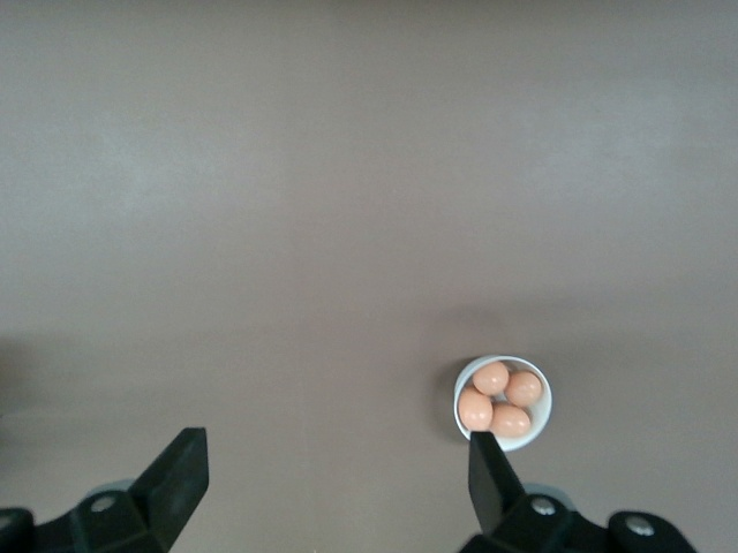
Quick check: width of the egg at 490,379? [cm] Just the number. 4
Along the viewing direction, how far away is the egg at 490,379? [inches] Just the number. 21
